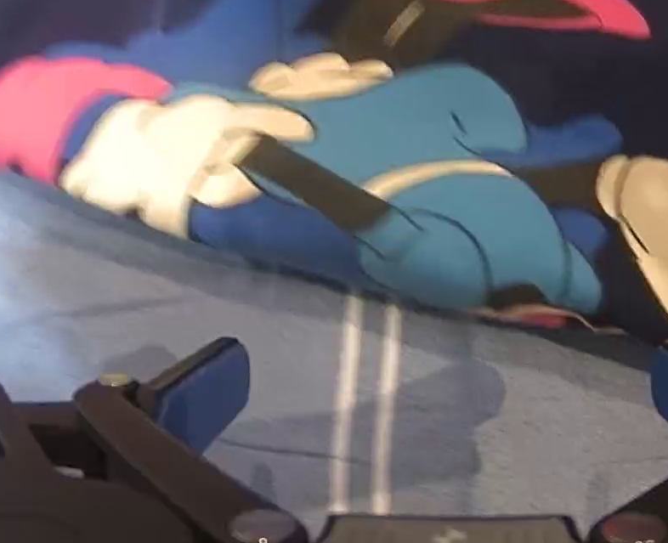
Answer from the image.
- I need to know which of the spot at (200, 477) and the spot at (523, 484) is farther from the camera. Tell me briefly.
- Farther: the spot at (523, 484)
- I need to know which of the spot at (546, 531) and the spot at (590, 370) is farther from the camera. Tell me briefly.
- Farther: the spot at (590, 370)
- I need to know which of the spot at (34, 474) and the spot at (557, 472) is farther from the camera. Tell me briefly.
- Farther: the spot at (557, 472)
